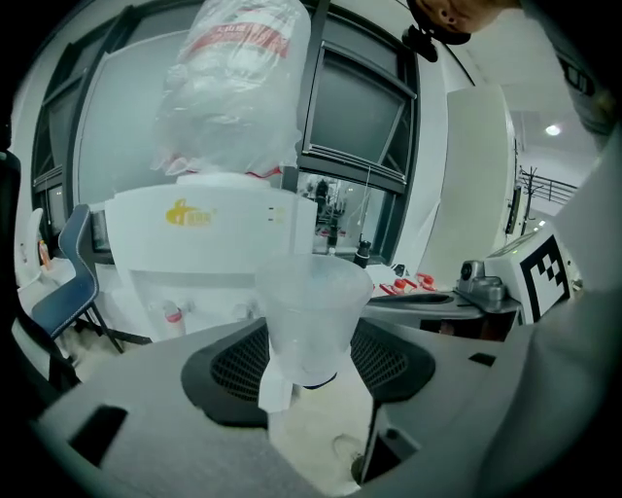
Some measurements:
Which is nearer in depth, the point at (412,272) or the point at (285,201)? The point at (285,201)
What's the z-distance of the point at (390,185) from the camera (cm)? Around 95.3 centimetres
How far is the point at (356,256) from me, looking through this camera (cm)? Around 92.0 centimetres
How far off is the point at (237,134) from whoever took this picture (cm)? Around 17.4 centimetres
